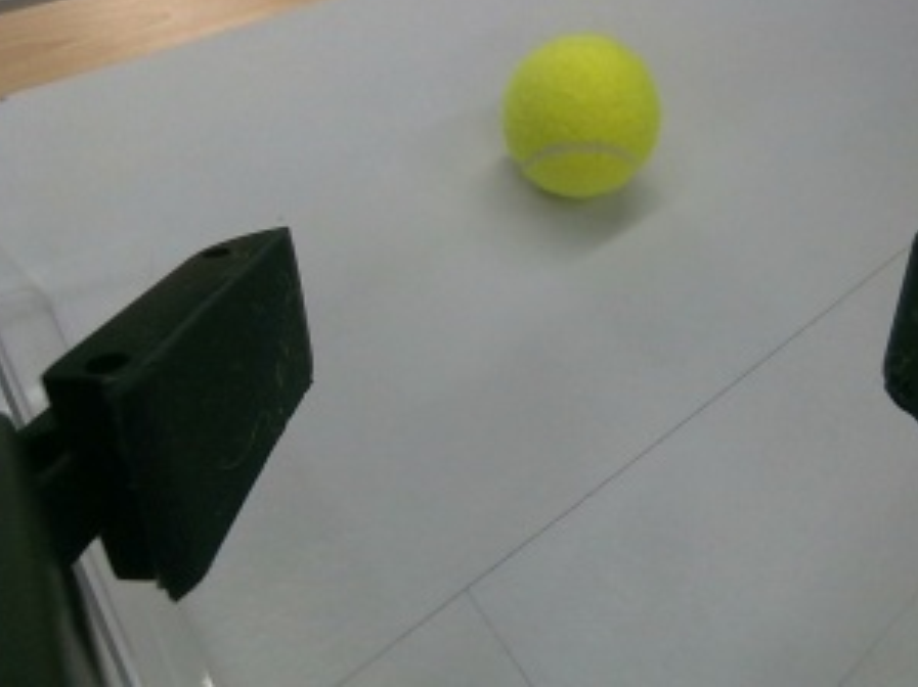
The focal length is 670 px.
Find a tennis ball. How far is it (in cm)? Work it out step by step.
Location: (581, 108)
Opposite edges: (581, 35), (581, 197)
Apparent size = 197 − 35 = 162 px
True size ≈ 6.3 cm
Depth = focal length × true size ÷ apparent size = 670 × 6.3 ÷ 162 = 26.1 cm
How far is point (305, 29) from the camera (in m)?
0.34
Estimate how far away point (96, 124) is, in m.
0.29
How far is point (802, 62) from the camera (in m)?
0.38
